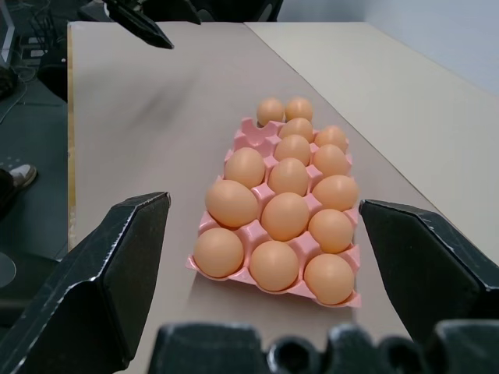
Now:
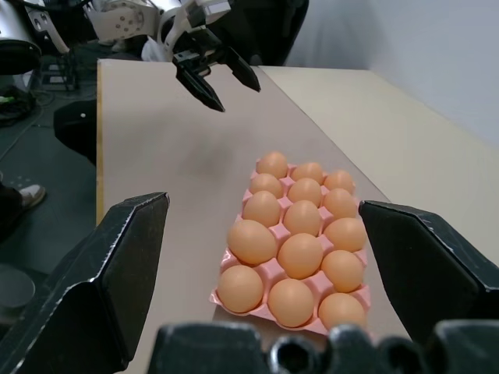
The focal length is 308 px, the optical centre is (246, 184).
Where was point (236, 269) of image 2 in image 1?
[214, 232]
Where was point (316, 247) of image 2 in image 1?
[303, 207]
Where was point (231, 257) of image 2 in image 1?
[209, 220]
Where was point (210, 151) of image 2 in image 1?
[191, 113]
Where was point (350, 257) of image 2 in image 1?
[339, 216]
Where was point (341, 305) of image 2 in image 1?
[329, 266]
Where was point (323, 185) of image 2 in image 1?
[312, 143]
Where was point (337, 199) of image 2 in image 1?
[328, 156]
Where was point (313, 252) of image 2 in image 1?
[299, 212]
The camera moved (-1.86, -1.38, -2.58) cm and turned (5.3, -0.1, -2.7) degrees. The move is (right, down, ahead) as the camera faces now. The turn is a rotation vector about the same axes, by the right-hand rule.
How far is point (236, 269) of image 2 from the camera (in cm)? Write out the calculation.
Same point in image 1: (214, 232)
Lens distortion: small
With the camera's turn undone = (214, 232) rotated by (-5.3, 0.1, 2.7) degrees = (211, 260)
Parallax in x = 211 − 236 = -25 px
Pixels from centre = 211 − 246 = -35 px
Depth = (focal length × move right − pixels from centre × move ahead) / parallax = (308 × (-1.86) − (-35) × (-2.58)) / (-25) = (-572.88 − 90.3) / (-25) = -663.18 / (-25) = 26.5 cm
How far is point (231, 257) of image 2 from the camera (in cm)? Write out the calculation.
Same point in image 1: (209, 220)
Lens distortion: small
With the camera's turn undone = (209, 220) rotated by (-5.3, 0.1, 2.7) degrees = (207, 247)
Parallax in x = 207 − 231 = -24 px
Pixels from centre = 207 − 246 = -39 px
Depth = (focal length × move right − pixels from centre × move ahead) / parallax = (308 × (-1.86) − (-39) × (-2.58)) / (-24) = (-572.88 − 100.62) / (-24) = -673.5 / (-24) = 28.1 cm
